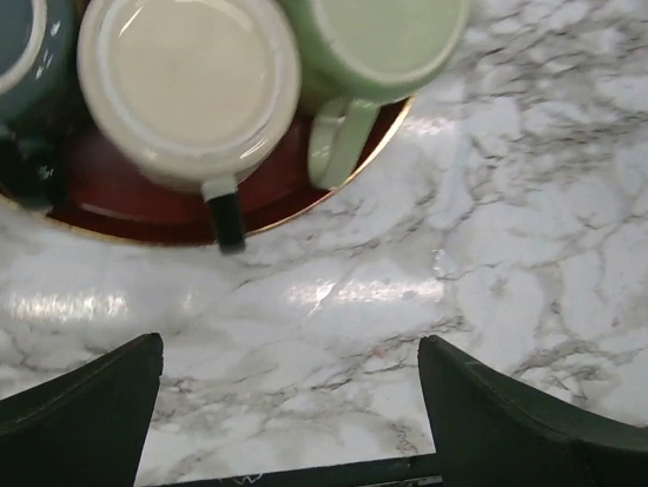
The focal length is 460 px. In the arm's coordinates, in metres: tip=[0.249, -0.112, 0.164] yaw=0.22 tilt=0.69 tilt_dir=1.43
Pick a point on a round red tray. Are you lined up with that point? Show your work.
Round red tray: at (114, 203)
Spot straight below the gripper: (229, 264)
Error right in the picture ~ -0.064 m
Error up in the picture ~ 0.039 m
Picture right, in the arm's axes = (cos(yaw), sin(yaw)) = (cos(0.22), sin(0.22)) = (0.976, 0.218)
Picture up, in the arm's axes = (-sin(yaw), cos(yaw)) = (-0.218, 0.976)
Move = error right * picture right + error up * picture up = -0.064 * (0.976, 0.218) + 0.039 * (-0.218, 0.976) = (-0.071, 0.024) m
Target = tip + move = (0.249, -0.112) + (-0.071, 0.024) = (0.178, -0.088) m
Distance to move = sqrt((-0.071)**2 + 0.024**2) = 0.075 m
Lined up (within 0.02 m)? 0.075 >= 0.02, so no
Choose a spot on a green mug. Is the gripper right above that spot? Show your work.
Green mug: at (369, 52)
Spot straight below the gripper: (229, 264)
Error right in the picture ~ 0.050 m
Error up in the picture ~ 0.104 m
Picture right, in the arm's axes = (cos(yaw), sin(yaw)) = (cos(0.22), sin(0.22)) = (0.976, 0.218)
Picture up, in the arm's axes = (-sin(yaw), cos(yaw)) = (-0.218, 0.976)
Move = error right * picture right + error up * picture up = 0.050 * (0.976, 0.218) + 0.104 * (-0.218, 0.976) = (0.026, 0.112) m
Target = tip + move = (0.249, -0.112) + (0.026, 0.112) = (0.275, 0.000) m
Distance to move = sqrt(0.026**2 + 0.112**2) = 0.115 m
Lined up (within 0.02 m)? 0.115 >= 0.02, so no
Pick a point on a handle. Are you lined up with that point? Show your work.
Handle: at (345, 120)
Spot straight below the gripper: (229, 264)
Error right in the picture ~ 0.047 m
Error up in the picture ~ 0.079 m
Picture right, in the arm's axes = (cos(yaw), sin(yaw)) = (cos(0.22), sin(0.22)) = (0.976, 0.218)
Picture up, in the arm's axes = (-sin(yaw), cos(yaw)) = (-0.218, 0.976)
Move = error right * picture right + error up * picture up = 0.047 * (0.976, 0.218) + 0.079 * (-0.218, 0.976) = (0.029, 0.087) m
Target = tip + move = (0.249, -0.112) + (0.029, 0.087) = (0.278, -0.025) m
Distance to move = sqrt(0.029**2 + 0.087**2) = 0.092 m
Lined up (within 0.02 m)? 0.092 >= 0.02, so no
